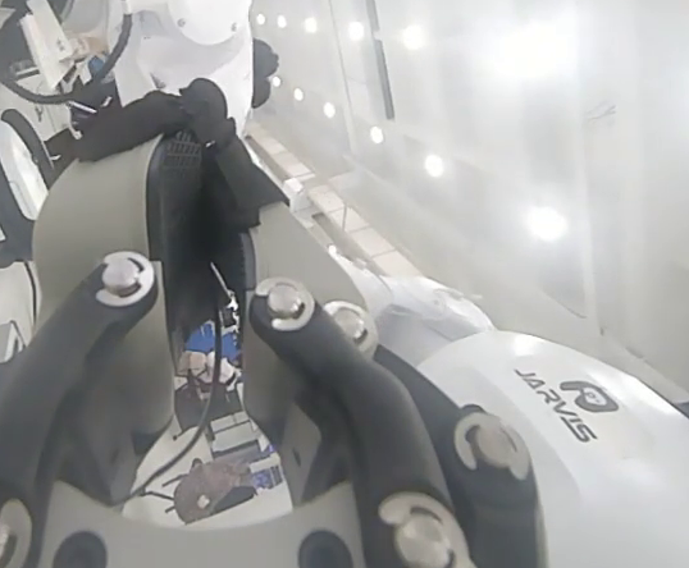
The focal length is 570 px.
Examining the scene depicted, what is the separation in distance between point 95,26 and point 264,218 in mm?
275

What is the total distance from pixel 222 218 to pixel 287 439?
0.148 ft

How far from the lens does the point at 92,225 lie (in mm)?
110

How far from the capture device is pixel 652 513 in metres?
0.438

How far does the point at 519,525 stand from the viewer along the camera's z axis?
8.0 centimetres

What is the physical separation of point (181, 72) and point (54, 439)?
360 mm

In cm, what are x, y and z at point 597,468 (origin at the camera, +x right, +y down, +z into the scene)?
(15.2, 10.8, 45.1)

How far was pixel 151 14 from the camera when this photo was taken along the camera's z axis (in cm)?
32.8

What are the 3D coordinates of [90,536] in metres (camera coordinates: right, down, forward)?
(-0.029, 0.027, 0.066)

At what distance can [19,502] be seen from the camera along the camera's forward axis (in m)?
0.064

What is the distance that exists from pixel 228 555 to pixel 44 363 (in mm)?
36

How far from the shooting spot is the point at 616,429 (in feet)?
1.559

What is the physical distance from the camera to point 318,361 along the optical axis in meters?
0.090

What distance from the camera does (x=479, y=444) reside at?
8.6cm

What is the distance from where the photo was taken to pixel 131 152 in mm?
115

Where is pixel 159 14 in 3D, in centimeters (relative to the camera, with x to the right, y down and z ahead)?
(-11.9, -17.5, 32.8)
